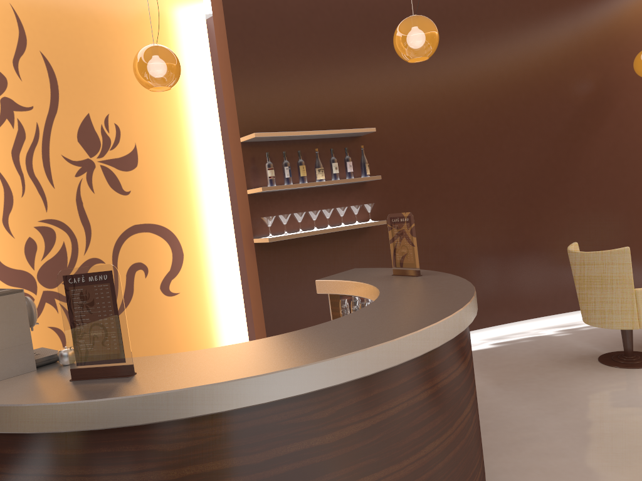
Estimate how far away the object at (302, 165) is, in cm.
492.3
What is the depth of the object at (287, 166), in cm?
483.4
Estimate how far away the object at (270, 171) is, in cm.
473.5
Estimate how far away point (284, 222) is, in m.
4.757
